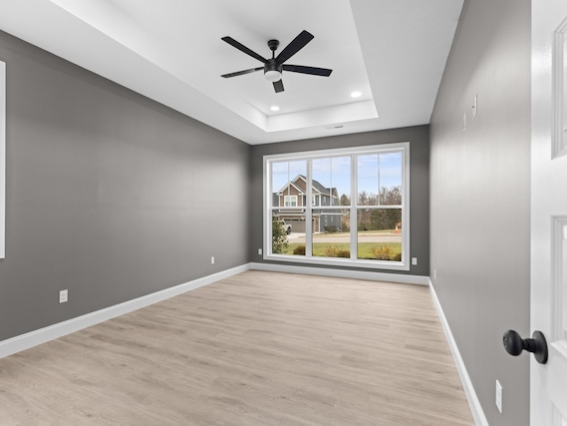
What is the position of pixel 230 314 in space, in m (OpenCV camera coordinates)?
(-0.62, 1.18, 3.48)

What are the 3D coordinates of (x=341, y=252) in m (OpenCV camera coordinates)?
(1.10, 0.77, 5.83)

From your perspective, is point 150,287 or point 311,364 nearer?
point 311,364

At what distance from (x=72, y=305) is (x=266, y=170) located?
13.7 feet

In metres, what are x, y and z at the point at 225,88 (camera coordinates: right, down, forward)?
(-0.79, -1.69, 4.07)

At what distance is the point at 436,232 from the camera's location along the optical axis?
3.78 m

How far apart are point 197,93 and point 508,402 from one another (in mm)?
3883

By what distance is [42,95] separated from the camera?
2.68 meters

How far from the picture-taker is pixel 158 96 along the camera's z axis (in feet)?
12.5

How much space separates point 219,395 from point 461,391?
5.24 ft

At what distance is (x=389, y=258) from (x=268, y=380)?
391 cm

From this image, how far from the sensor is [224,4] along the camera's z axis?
2.53 m

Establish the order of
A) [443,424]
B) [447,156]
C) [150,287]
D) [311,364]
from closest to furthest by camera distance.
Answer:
[443,424]
[311,364]
[447,156]
[150,287]

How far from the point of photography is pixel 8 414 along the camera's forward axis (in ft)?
5.69

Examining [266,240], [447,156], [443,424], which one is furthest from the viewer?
[266,240]

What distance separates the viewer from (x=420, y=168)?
5081 millimetres

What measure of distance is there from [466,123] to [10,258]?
3.68m

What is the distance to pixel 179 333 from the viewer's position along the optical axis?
9.59 feet

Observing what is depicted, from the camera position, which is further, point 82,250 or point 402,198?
point 402,198

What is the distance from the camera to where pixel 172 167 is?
4.27 metres

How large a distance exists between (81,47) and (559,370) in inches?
141

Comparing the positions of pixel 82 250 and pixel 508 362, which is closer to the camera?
pixel 508 362

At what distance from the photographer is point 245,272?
233 inches
